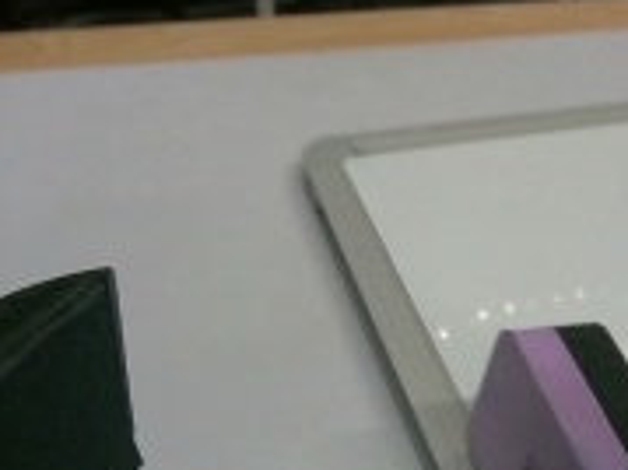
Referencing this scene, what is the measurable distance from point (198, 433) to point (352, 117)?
19.9cm

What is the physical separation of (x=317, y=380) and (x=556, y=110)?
0.220 m

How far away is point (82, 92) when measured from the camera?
1.342 ft

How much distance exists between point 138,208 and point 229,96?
10.1 centimetres

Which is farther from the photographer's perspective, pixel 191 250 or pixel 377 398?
pixel 191 250

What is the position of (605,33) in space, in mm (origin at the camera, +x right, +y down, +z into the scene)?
(188, -131, 475)

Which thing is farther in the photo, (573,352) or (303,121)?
(303,121)

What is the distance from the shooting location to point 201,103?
0.398 metres

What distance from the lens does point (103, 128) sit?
0.380 m

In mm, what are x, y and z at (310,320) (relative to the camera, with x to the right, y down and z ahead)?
(0, 31, 274)

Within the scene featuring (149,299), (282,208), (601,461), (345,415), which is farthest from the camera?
(282,208)

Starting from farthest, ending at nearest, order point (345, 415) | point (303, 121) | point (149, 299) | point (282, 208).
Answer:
point (303, 121), point (282, 208), point (149, 299), point (345, 415)

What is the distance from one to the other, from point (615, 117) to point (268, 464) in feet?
0.844

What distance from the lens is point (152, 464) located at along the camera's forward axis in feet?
0.755

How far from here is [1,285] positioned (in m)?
0.294

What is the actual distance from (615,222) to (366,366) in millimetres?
132

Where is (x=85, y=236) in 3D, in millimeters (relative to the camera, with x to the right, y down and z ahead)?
(-88, 1, 315)

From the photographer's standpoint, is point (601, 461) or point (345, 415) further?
point (345, 415)

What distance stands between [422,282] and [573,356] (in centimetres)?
10.2

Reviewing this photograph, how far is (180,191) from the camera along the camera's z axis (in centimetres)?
33.7

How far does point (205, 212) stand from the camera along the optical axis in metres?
0.326

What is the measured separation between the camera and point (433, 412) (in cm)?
23.2

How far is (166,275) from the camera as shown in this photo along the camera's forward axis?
0.969 feet
